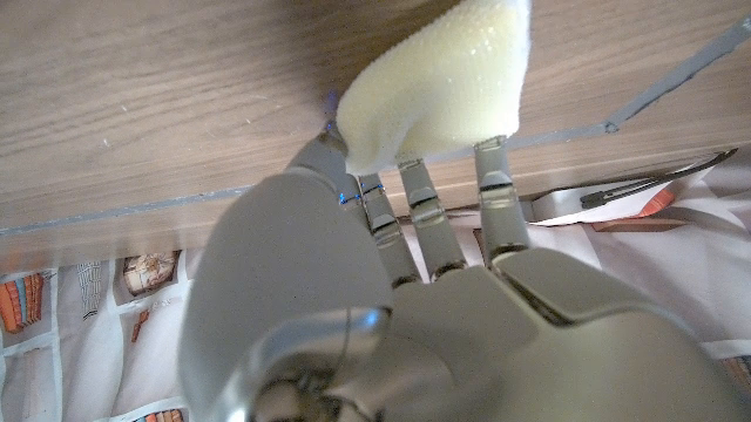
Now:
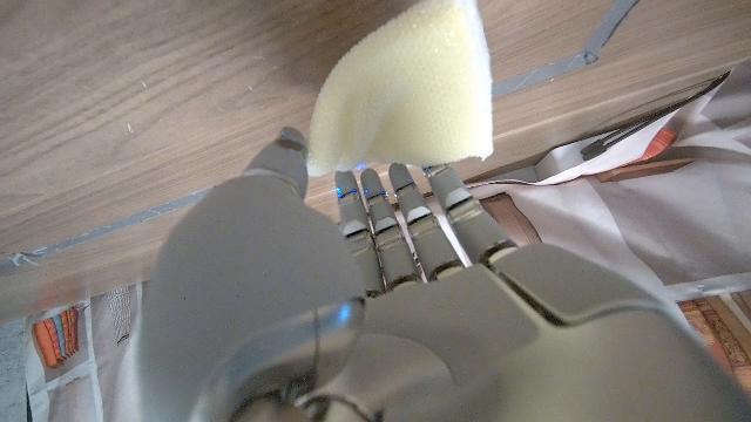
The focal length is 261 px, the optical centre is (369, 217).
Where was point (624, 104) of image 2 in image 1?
[631, 164]
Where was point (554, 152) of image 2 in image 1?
[554, 195]
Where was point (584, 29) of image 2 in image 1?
[612, 105]
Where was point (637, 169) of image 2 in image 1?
[631, 223]
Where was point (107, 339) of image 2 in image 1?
[73, 312]
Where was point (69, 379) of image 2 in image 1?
[29, 347]
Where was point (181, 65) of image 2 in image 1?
[169, 95]
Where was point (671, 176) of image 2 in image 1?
[662, 235]
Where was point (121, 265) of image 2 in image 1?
[93, 245]
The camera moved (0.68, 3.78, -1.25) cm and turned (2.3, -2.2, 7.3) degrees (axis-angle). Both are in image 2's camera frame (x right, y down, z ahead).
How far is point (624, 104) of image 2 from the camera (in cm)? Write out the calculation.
Match in image 1: (631, 164)
Lens distortion: small, but non-square pixels can throw off triangulation
Estimated depth ≈ 30.4 cm
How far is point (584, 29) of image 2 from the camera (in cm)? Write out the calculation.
Match in image 1: (612, 105)
Lens distortion: small, but non-square pixels can throw off triangulation
Estimated depth ≈ 17.6 cm
